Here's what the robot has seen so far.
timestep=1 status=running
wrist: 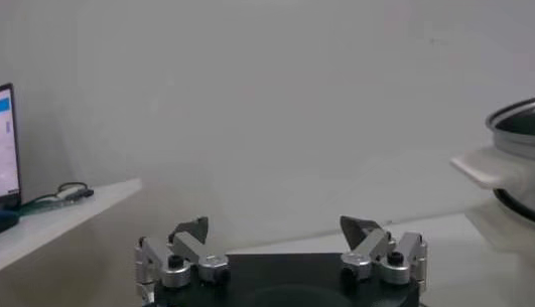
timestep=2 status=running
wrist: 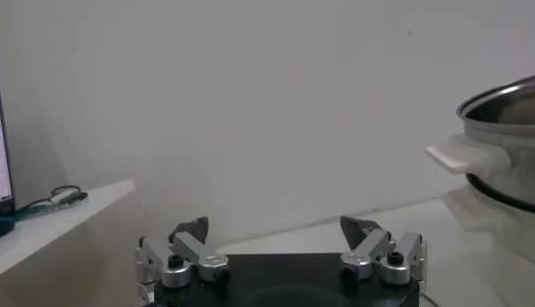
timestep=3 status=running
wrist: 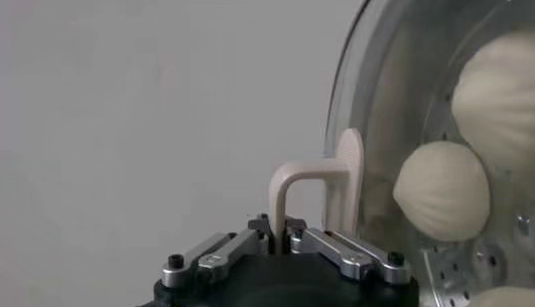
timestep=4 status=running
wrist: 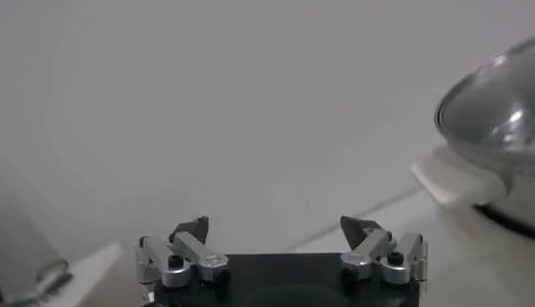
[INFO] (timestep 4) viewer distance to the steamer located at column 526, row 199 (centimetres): 22.9
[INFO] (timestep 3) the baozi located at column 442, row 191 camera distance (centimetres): 24.2
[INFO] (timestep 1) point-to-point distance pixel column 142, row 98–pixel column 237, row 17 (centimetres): 26.1
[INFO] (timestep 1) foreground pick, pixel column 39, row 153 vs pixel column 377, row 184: pixel column 377, row 184
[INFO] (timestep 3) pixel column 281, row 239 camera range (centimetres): 21.6
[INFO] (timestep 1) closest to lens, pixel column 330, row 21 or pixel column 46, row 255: pixel column 330, row 21
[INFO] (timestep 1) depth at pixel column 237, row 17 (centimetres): 62.6
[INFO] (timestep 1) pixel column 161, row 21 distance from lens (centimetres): 65.2
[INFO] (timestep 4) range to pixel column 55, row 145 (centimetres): 65.5
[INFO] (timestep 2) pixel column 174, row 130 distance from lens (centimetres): 70.4
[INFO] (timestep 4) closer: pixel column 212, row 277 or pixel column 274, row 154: pixel column 212, row 277
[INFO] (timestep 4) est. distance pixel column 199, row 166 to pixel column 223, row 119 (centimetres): 10.8
